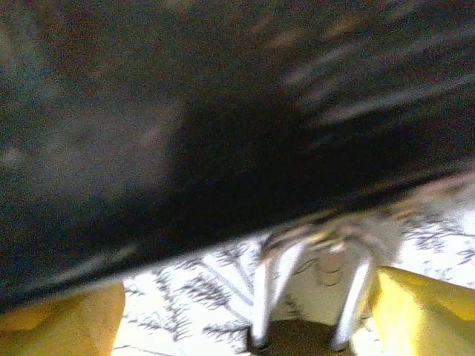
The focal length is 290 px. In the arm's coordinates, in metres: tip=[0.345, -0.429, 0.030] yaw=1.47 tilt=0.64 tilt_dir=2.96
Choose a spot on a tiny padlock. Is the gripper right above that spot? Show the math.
Tiny padlock: pixel (297, 339)
Where the gripper would land: (243, 279)
Error right in the image ≈ 0.017 m
Error up in the image ≈ -0.018 m
Image right, in the arm's axes = (cos(yaw), sin(yaw)) = (cos(1.47), sin(1.47)) = (0.101, 0.995)
Image up, in the arm's axes = (-sin(yaw), cos(yaw)) = (-0.995, 0.101)
Move = error right × image right + error up × image up = 0.017 × (0.101, 0.995) + (-0.018) × (-0.995, 0.101) = (0.020, 0.015) m
New position = tip + move = (0.345, -0.429) + (0.020, 0.015) = (0.365, -0.414) m
Length of the move = √(0.020² + 0.015²) = 0.025 m
Lined up (within 0.02 m)? 0.025 ≥ 0.02, so no
